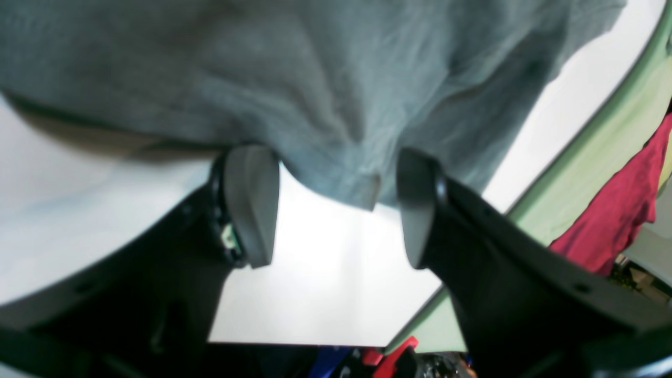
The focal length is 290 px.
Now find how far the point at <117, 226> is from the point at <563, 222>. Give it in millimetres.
I'd say 444 mm.
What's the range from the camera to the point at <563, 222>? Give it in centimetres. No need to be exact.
Roughly 36 cm from the viewpoint.
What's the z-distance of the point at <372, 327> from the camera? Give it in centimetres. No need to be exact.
About 26 cm.
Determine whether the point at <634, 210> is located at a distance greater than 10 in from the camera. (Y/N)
Y
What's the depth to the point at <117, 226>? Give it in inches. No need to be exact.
4 in from the camera.
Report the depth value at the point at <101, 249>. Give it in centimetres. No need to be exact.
About 10 cm.
